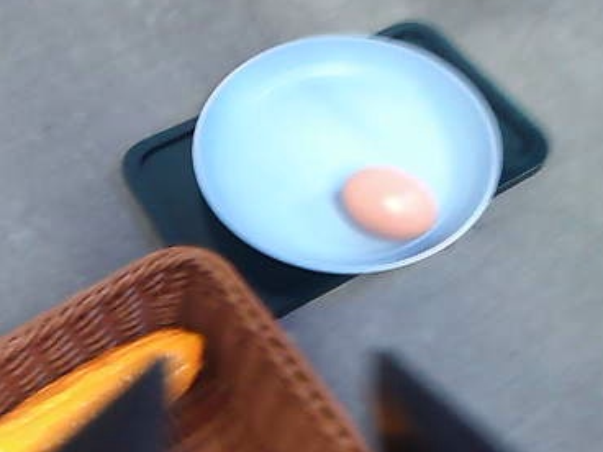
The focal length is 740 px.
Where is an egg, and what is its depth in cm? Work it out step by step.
Position in the image: (385, 200)
Edge pixels: (347, 182), (433, 225)
Size in pixels = sqrt((433 - 347)^2 + (225 - 182)^2) = 96 px
True size ≈ 6.2 cm
Distance from the camera = focal length * true size / size in pixels = 740 * 6.2 / 96 = 47.8 cm
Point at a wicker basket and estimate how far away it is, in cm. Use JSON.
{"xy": [266, 441], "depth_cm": 40.0}
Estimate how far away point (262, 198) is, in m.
0.504
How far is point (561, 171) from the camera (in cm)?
52.3
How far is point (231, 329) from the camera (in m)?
0.403
